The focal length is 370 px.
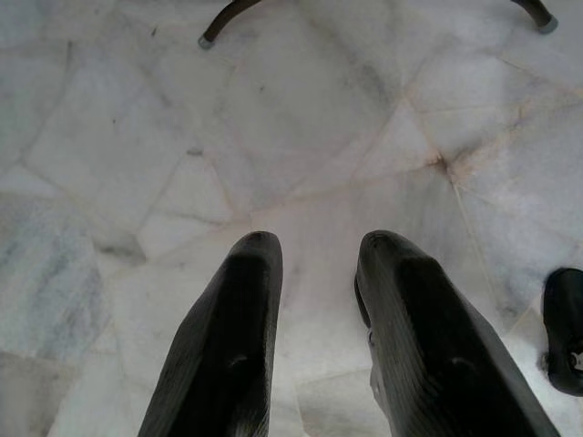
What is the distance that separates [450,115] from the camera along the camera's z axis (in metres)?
0.678

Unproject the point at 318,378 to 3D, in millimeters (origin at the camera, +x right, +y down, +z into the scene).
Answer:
(43, 284, 656)

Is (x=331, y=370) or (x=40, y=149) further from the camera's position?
(x=40, y=149)

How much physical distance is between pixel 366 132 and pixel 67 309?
69.6cm

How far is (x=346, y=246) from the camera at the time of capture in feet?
2.224

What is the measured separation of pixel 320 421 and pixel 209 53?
757 mm

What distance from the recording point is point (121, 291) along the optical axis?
0.742 meters

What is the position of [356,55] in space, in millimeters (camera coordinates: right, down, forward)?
(122, -315, 719)

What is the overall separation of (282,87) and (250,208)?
24.9 cm

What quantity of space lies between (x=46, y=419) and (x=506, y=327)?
89.0 cm

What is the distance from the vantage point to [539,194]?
63.9 centimetres

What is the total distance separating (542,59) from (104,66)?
0.903m

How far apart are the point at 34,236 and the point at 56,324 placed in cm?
19.9

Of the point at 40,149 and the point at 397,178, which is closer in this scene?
the point at 397,178

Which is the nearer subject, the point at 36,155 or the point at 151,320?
the point at 151,320

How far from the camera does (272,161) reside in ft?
2.361

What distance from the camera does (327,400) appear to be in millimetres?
650

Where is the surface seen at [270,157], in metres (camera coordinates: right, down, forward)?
(-0.046, -0.117, 0.722)

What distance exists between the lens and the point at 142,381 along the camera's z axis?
0.719 m

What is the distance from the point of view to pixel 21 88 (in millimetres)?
870

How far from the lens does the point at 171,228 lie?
739mm
